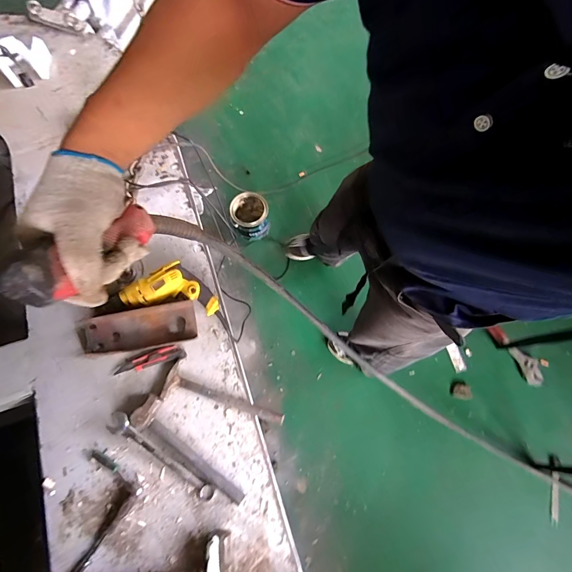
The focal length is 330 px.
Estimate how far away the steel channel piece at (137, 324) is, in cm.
84.6
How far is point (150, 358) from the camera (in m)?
0.83
